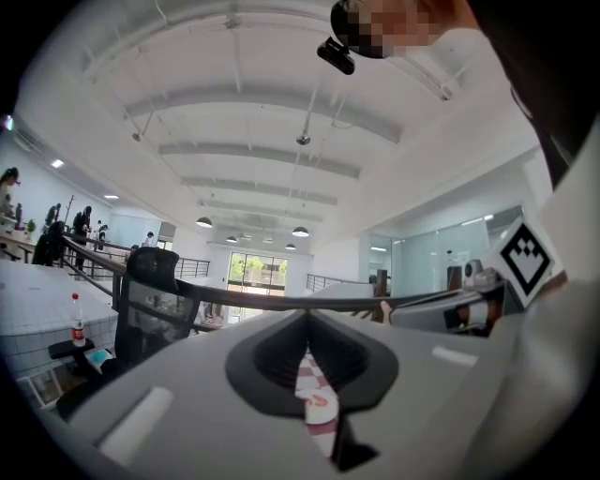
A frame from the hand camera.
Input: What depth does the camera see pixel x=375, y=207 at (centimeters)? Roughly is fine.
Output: about 298 cm
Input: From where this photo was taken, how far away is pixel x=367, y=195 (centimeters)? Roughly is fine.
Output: about 326 cm
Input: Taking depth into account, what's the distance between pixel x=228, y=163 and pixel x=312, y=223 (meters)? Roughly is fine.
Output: about 3.81 m
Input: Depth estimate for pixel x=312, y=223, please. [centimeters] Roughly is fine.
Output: about 588 cm
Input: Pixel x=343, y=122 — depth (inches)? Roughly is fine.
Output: about 72 in
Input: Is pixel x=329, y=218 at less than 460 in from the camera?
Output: yes
